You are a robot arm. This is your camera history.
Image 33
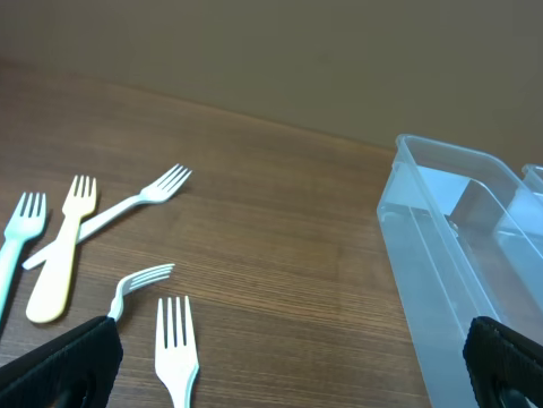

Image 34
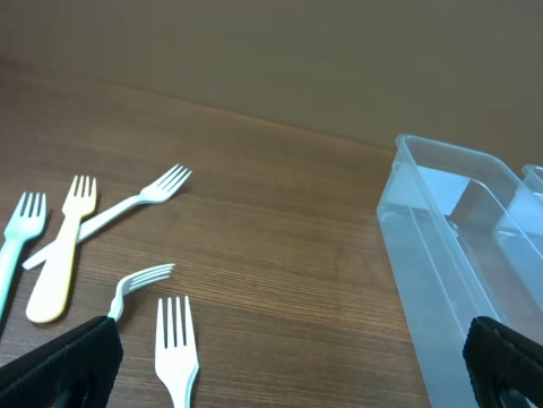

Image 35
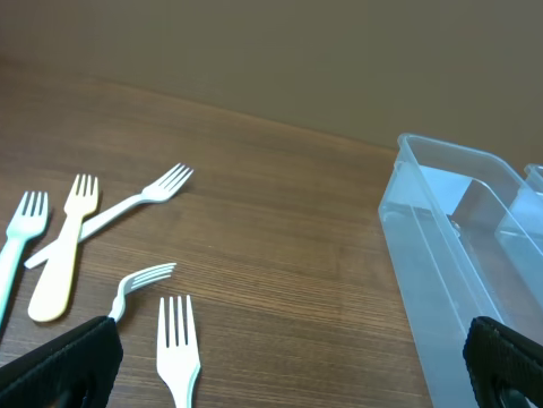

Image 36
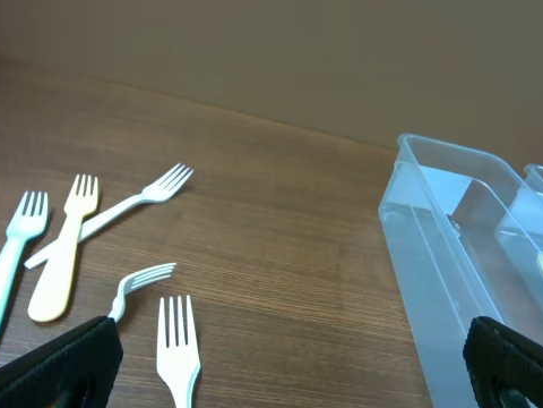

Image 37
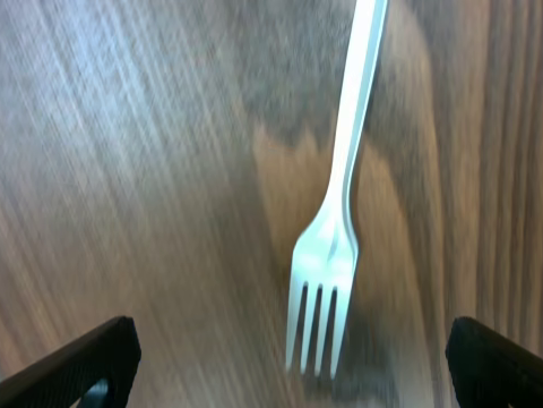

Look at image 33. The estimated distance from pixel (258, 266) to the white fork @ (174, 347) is 10.5 cm.
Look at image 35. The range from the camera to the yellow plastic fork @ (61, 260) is 28.7 cm.
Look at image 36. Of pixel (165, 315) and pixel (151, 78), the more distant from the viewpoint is pixel (151, 78).
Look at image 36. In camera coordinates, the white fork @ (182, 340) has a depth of 25.7 cm.
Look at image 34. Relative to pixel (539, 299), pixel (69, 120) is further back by 11.5 cm.
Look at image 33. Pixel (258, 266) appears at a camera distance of 33.4 cm.
